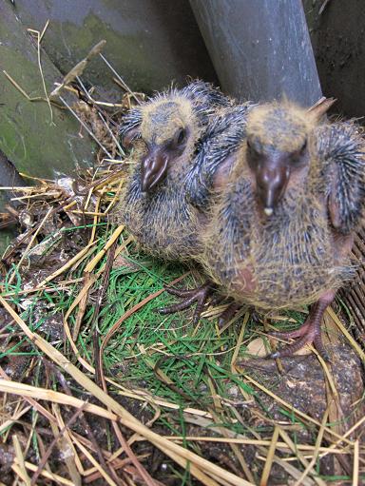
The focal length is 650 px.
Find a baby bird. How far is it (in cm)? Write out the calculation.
Position in the image: (176, 172)
Edges: (163, 311), (191, 83)
Span in the image = sqrt((191 - 163)^2 + (311 - 83)^2) = 230 px
Physical span: about 10.8 cm
Depth = focal length * physical span / span in the image = 650 * 10.8 / 230 = 30.5 cm
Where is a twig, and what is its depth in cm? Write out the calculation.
Position in the image: (120, 79)
Edges: (100, 53), (140, 104)
Span in the image = sqrt((140 - 100)^2 + (104 - 53)^2) = 65 px
Physical span: about 4.2 cm
Depth = focal length * physical span / span in the image = 650 * 4.2 / 65 = 42.0 cm
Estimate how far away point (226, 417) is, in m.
0.291
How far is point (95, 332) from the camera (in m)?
0.316
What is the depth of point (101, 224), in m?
0.365
